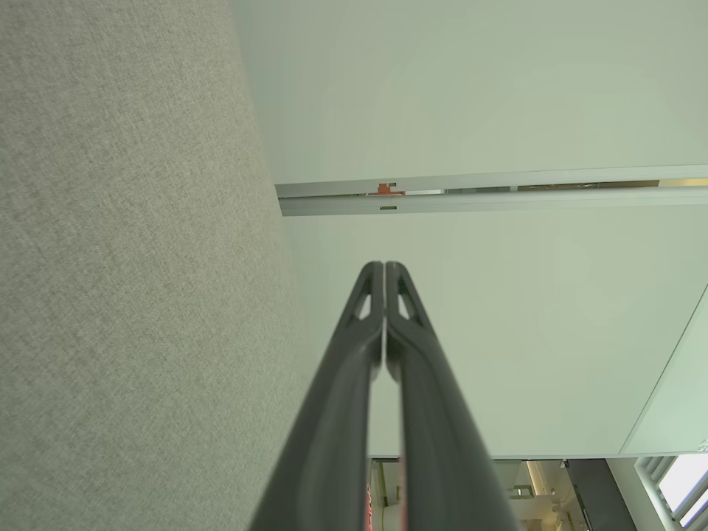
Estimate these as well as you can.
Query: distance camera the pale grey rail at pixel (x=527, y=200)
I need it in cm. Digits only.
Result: 70.6
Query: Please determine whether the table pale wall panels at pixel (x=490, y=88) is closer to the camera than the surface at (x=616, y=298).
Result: Yes
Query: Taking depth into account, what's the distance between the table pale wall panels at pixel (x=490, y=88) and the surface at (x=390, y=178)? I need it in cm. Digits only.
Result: 23.9
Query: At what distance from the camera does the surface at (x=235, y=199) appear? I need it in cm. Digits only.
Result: 31.3
